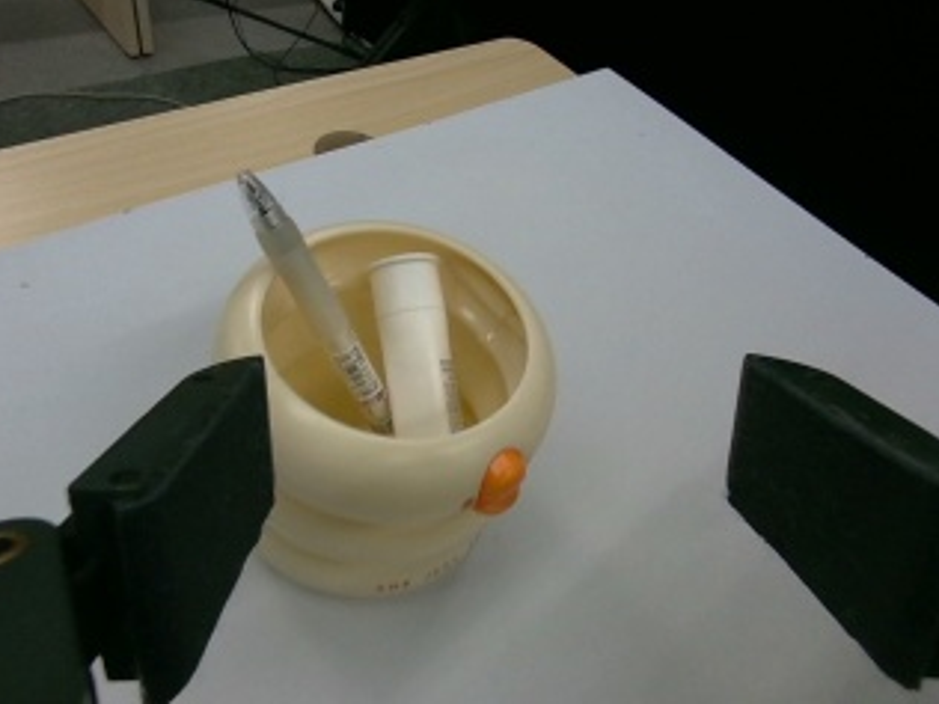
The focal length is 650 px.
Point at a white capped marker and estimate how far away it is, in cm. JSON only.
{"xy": [414, 340], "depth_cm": 20.6}
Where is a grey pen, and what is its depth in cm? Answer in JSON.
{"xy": [307, 289], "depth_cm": 18.8}
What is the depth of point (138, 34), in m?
1.480
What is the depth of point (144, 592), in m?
0.065
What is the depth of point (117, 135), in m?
0.386
